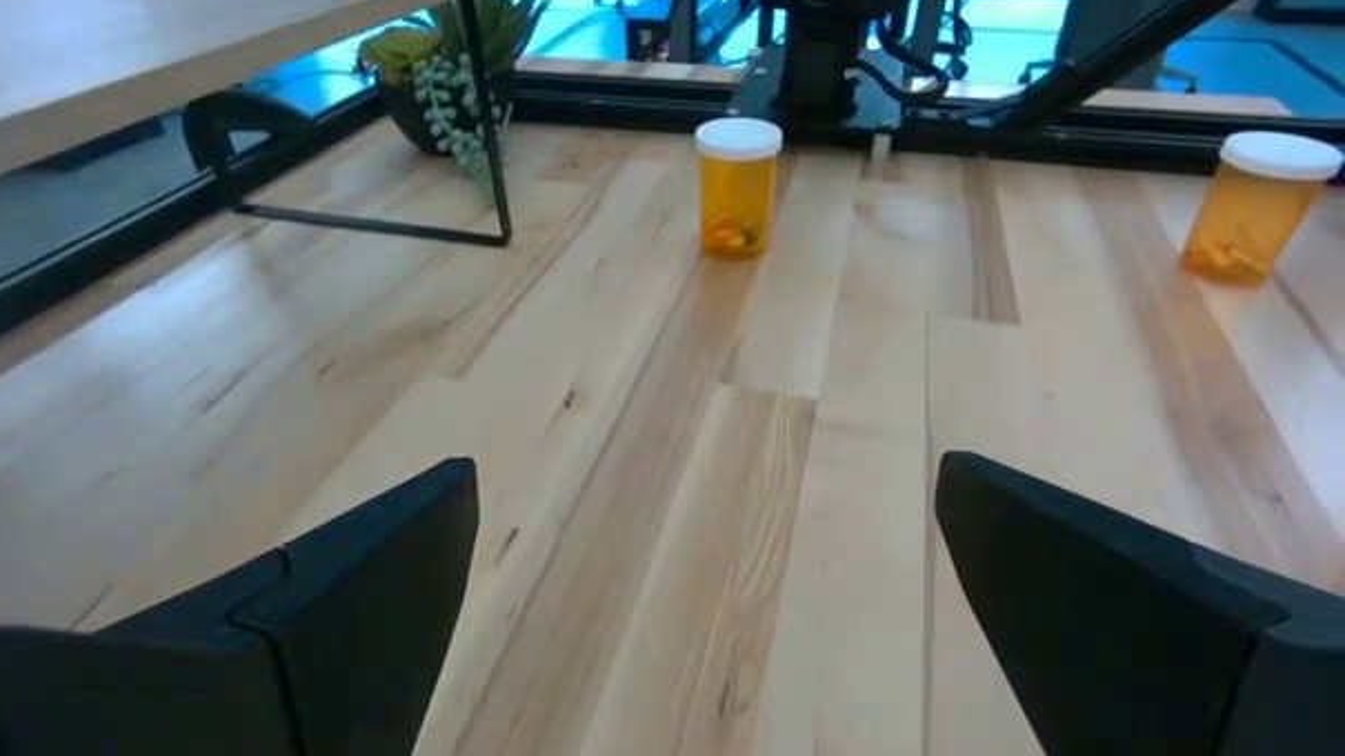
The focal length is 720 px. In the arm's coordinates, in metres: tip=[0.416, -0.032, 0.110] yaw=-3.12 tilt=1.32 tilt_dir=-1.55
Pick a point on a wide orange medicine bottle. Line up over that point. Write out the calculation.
Wide orange medicine bottle: pixel (739, 141)
Going straight down, the gripper lands: below the image
Offset right in the image ≈ 0.041 m
Offset up in the image ≈ 0.291 m
Image right, in the arm's axes = (cos(yaw), sin(yaw)) = (cos(-3.12), sin(-3.12)) = (-1.000, -0.022)
Image up, in the arm's axes = (-sin(yaw), cos(yaw)) = (0.022, -1.000)
Move = offset right * image right + offset up * image up = 0.041 * (-1.000, -0.022) + 0.291 * (0.022, -1.000) = (-0.035, -0.292) m
Target = tip + move = (0.416, -0.032) + (-0.035, -0.292) = (0.381, -0.324) m
Length of the move = sqrt((-0.035)^2 + (-0.292)^2) = 0.294 m
Lined up before the move (within 0.02 m)? 0.294 >= 0.02, so no
